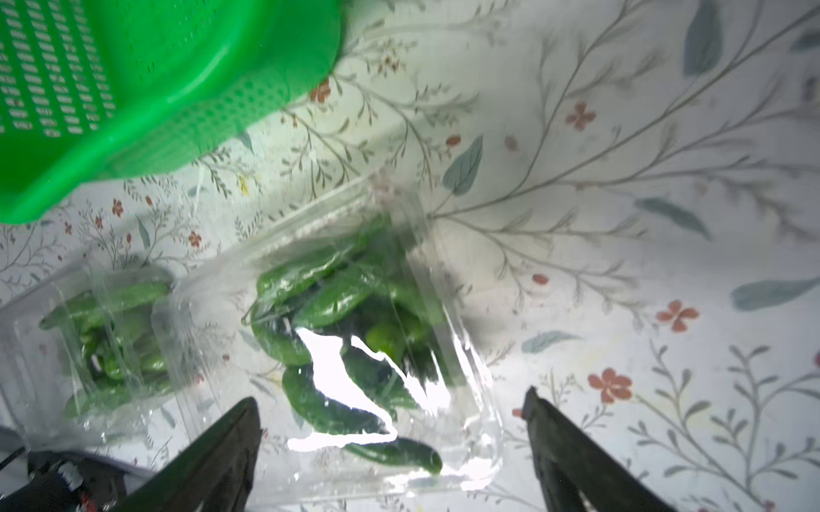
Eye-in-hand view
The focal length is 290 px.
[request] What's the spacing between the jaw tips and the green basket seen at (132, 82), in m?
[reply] 0.328 m.
